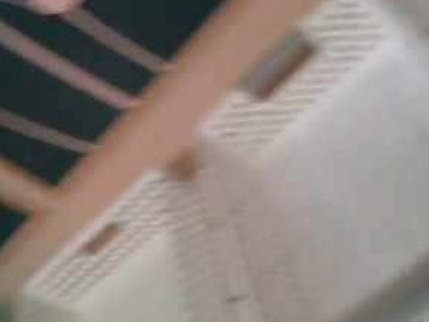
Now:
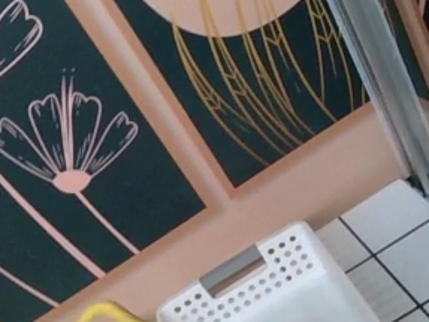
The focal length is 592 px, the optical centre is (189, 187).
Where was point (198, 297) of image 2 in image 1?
[242, 107]
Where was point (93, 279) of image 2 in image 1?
[117, 111]
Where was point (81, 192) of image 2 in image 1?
[79, 7]
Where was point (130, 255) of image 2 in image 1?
[153, 72]
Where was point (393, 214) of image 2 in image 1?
out of view
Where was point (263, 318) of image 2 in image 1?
[330, 115]
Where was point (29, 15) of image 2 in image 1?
out of view
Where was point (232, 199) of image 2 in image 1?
out of view
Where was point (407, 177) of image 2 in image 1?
out of view
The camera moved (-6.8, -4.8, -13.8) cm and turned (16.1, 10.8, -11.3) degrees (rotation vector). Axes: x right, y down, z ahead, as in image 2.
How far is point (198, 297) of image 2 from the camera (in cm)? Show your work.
In image 1: (242, 107)
Lens distortion: small
With the camera's turn undone = (242, 107) rotated by (-16.1, -10.8, 11.3) degrees = (128, 275)
Disparity in x = 128 - 198 = -70 px
Pixels from centre = 128 - 189 = -61 px
Depth = (focal length × move right - pixels from centre × move ahead) / disparity = (592 × (-6.8) - (-61) × (-13.8)) / (-70) = (-4025.6 - 841.8) / (-70) = -4867.4 / (-70) = 69.5 cm
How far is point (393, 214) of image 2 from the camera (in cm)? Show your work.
In image 1: out of view, so can't triangulate
Depth by eye ≈ 74.4 cm
